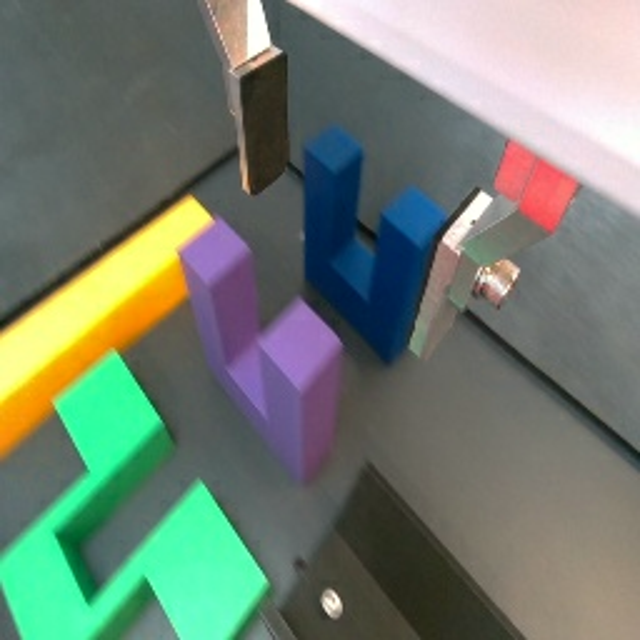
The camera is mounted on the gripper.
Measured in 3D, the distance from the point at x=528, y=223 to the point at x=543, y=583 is 22.2 cm.
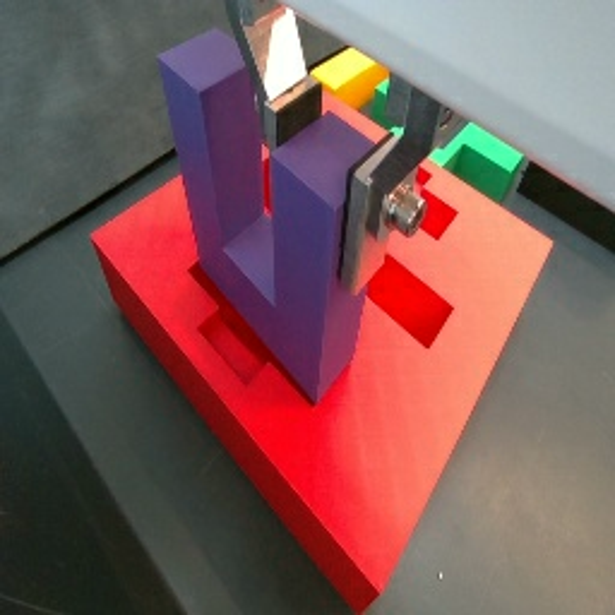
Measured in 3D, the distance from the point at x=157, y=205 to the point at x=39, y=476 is 14.6 cm.
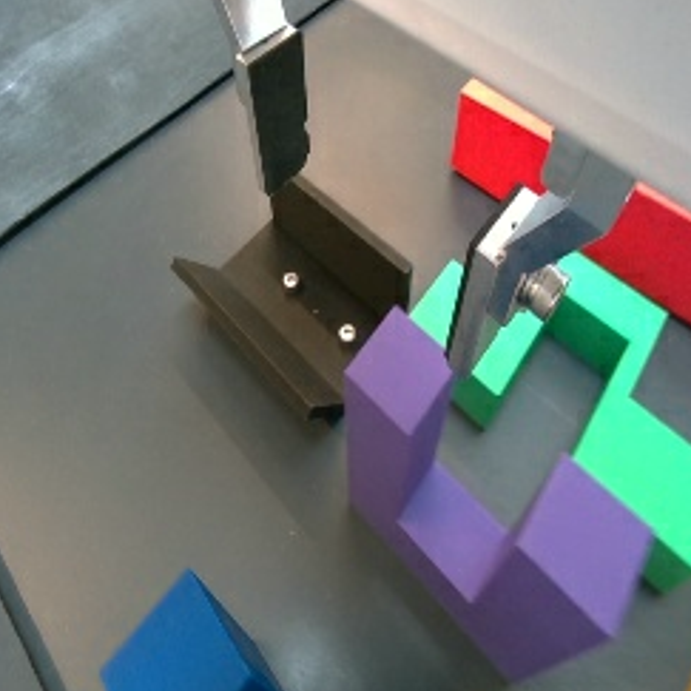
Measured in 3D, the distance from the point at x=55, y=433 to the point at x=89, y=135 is 19.9 cm.
